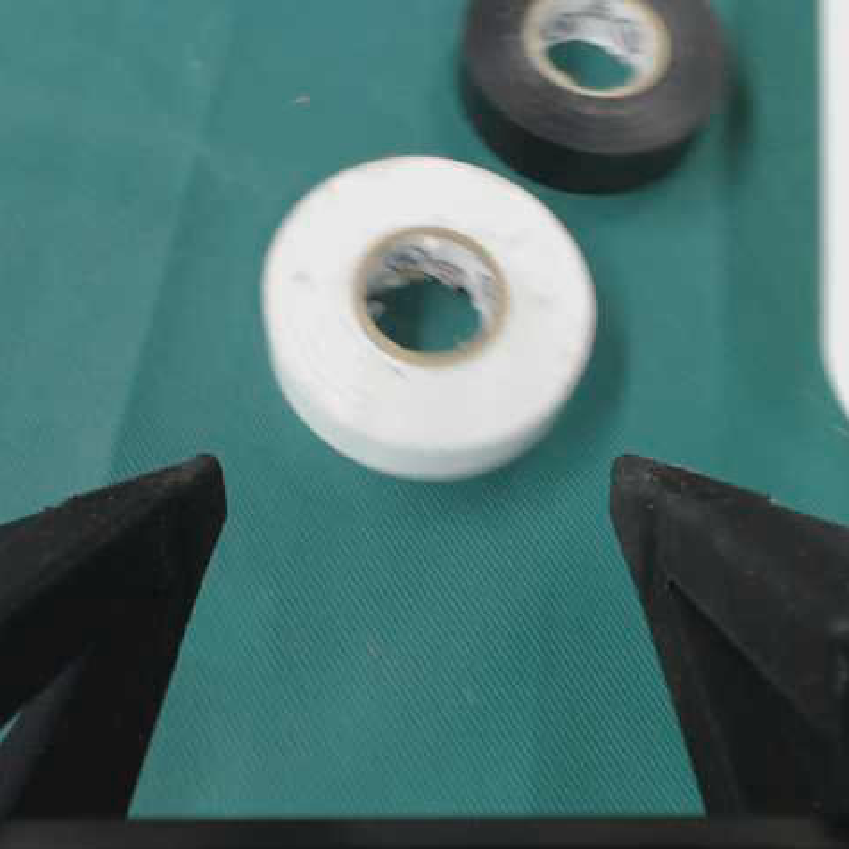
the white tape roll at column 418, row 414 - width (mm): 75
the black roll at column 573, row 138 / the white tape roll at column 418, row 414 distance (mm): 86
